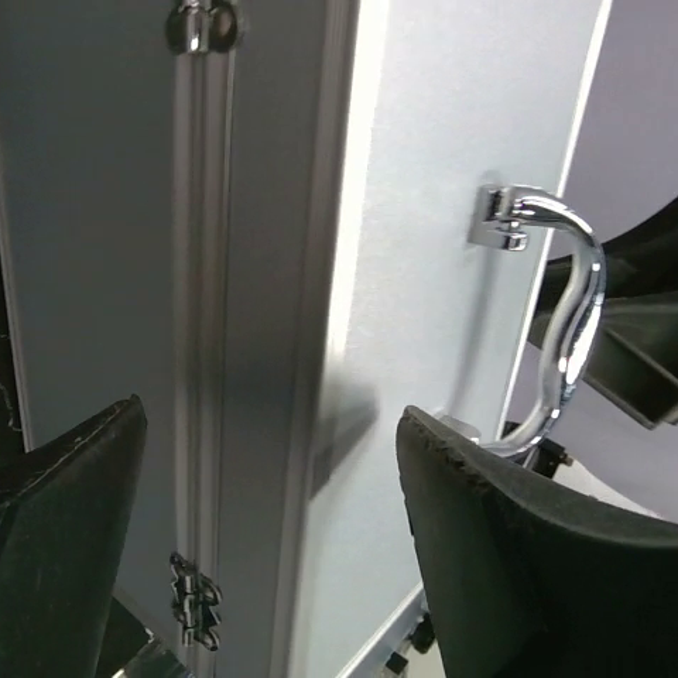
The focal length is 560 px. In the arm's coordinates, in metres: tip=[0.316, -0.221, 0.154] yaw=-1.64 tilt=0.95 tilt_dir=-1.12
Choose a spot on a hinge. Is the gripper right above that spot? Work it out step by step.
Hinge: pixel (201, 27)
Going straight down, the gripper lands at: (267, 413)
Gap right in the image ≈ -0.013 m
Gap up in the image ≈ 0.090 m
Image right, in the arm's axes = (cos(yaw), sin(yaw)) = (cos(-1.64), sin(-1.64)) = (-0.069, -0.998)
Image up, in the arm's axes = (-sin(yaw), cos(yaw)) = (0.998, -0.069)
Move = gap right * image right + gap up * image up = -0.013 * (-0.069, -0.998) + 0.090 * (0.998, -0.069) = (0.091, 0.007) m
Goal = tip + move = (0.316, -0.221) + (0.091, 0.007) = (0.407, -0.214) m
Length of the move = sqrt(0.091^2 + 0.007^2) = 0.091 m
Lined up (within 0.02 m)? 0.091 >= 0.02, so no
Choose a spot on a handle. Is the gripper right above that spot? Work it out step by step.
Handle: pixel (507, 208)
Going straight down, the gripper lands at: (267, 413)
Gap right in the image ≈ 0.066 m
Gap up in the image ≈ 0.049 m
Image right, in the arm's axes = (cos(yaw), sin(yaw)) = (cos(-1.64), sin(-1.64)) = (-0.069, -0.998)
Image up, in the arm's axes = (-sin(yaw), cos(yaw)) = (0.998, -0.069)
Move = gap right * image right + gap up * image up = 0.066 * (-0.069, -0.998) + 0.049 * (0.998, -0.069) = (0.044, -0.069) m
Goal = tip + move = (0.316, -0.221) + (0.044, -0.069) = (0.360, -0.290) m
Length of the move = sqrt(0.044^2 + (-0.069)^2) = 0.082 m
Lined up (within 0.02 m)? 0.082 >= 0.02, so no
